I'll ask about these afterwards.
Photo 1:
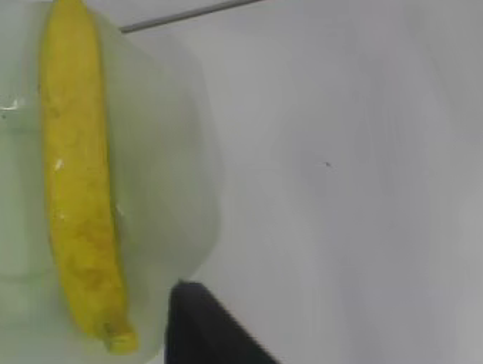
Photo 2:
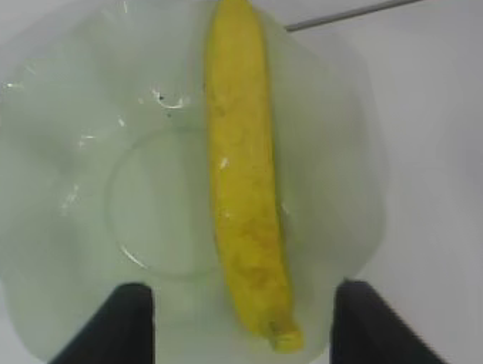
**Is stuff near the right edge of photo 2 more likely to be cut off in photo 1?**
no

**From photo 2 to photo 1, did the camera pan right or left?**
right

